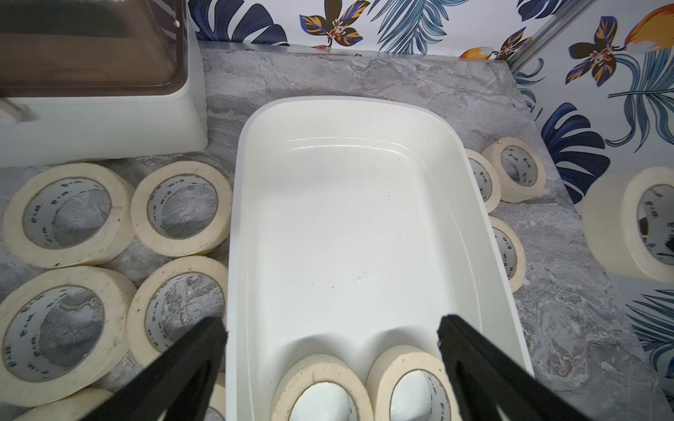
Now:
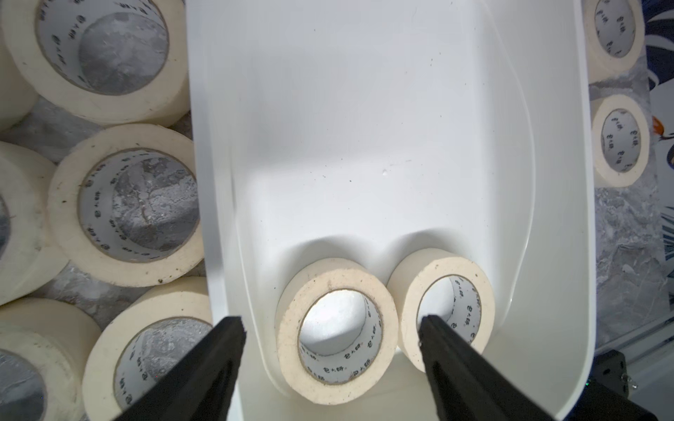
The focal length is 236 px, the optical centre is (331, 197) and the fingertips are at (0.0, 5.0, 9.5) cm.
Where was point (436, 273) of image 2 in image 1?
[403, 367]
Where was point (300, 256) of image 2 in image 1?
[293, 353]
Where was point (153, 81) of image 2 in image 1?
[205, 228]
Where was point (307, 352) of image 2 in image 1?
out of view
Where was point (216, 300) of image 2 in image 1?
[229, 391]
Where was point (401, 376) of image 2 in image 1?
out of view
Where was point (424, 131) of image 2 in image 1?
[388, 246]
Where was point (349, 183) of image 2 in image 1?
[331, 289]
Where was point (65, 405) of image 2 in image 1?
out of view
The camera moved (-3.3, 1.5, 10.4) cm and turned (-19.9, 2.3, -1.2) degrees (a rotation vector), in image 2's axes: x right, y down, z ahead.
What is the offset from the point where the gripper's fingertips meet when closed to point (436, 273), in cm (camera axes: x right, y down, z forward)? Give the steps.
In image 1: (403, 367)
Lens distortion: small
With the camera's turn undone = (403, 367) rotated by (19.9, -2.3, 1.2) degrees = (380, 264)
Shift in x = 380 - 436 = -56 px
Pixels from centre = 380 - 331 = 49 px
Depth = (focal length * move right - pixels from centre * move ahead) / shift = (236 * (-3.3) - 49 * 10.4) / (-56) = (-778.8 - 509.6) / (-56) = -1288.4 / (-56) = 23.0 cm
Right of the camera: about 10.3 cm
Down from the camera: about 6.9 cm
Offset = (right, down, depth) - fingertips = (10.3, 6.9, 23.0) - (0.0, 5.0, 9.5) = (10.3, 1.9, 13.5) cm
Would the fingertips close on that exact spot? no
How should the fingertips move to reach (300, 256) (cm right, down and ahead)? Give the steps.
In image 1: (293, 353)
Lens distortion: small
With the camera's turn undone = (293, 353) rotated by (19.9, -2.3, 1.2) degrees = (287, 254)
Shift in x = 287 - 300 = -13 px
Pixels from centre = 287 - 331 = -44 px
Depth = (focal length * move right - pixels from centre * move ahead) / shift = (236 * (-3.3) - (-44) * 10.4) / (-13) = (-778.8 - (-457.6)) / (-13) = -321.2 / (-13) = 24.7 cm
Right of the camera: about -3.2 cm
Down from the camera: about 5.8 cm
Offset = (right, down, depth) - fingertips = (-3.2, 5.8, 24.7) - (0.0, 5.0, 9.5) = (-3.2, 0.8, 15.2) cm
Would the fingertips close on that exact spot? no
